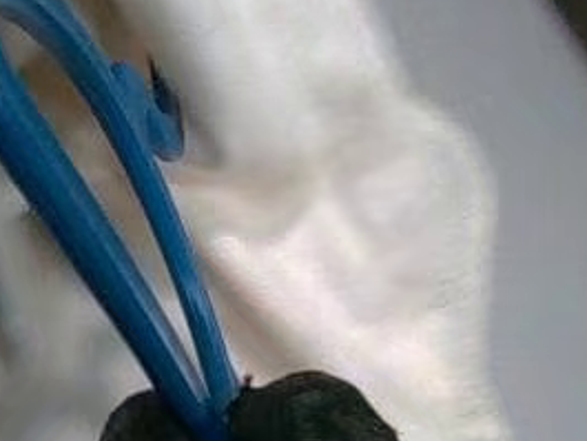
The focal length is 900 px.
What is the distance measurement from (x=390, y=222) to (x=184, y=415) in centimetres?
15.9

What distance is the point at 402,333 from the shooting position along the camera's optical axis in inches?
8.94

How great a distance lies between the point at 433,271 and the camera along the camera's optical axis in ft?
0.84

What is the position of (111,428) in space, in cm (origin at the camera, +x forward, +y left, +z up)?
(8.7, 1.8, -2.1)

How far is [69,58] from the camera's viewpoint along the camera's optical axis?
0.375ft

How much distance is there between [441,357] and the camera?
9.53 inches

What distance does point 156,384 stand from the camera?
8.5 cm

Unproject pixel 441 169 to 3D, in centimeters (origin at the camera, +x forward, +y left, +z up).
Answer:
(29.1, -4.5, 1.5)

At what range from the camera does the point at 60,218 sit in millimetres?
70

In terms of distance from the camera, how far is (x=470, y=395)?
254 mm

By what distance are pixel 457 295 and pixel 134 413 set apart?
191 millimetres

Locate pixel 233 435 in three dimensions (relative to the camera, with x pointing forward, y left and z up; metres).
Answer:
(0.087, 0.006, -0.021)

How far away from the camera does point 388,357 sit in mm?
217

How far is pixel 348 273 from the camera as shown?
0.705ft
